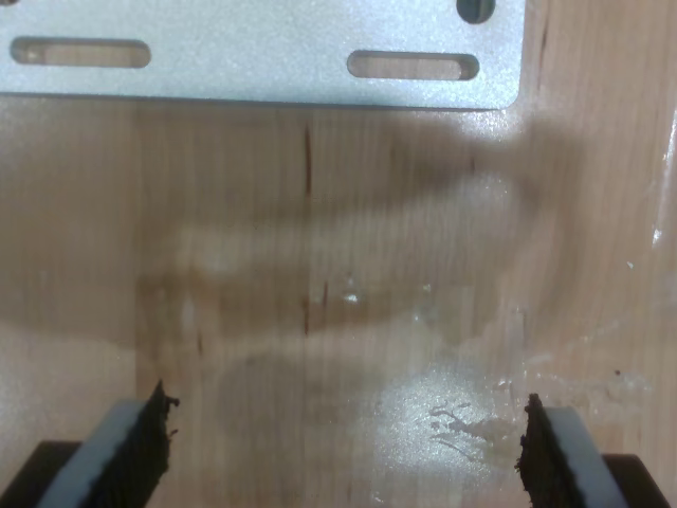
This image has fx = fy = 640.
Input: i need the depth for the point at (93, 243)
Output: approx. 0.160 m
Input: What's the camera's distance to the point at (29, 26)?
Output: approx. 0.147 m
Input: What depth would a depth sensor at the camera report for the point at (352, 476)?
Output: approx. 0.176 m
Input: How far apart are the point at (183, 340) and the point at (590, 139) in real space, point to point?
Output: approx. 0.115 m
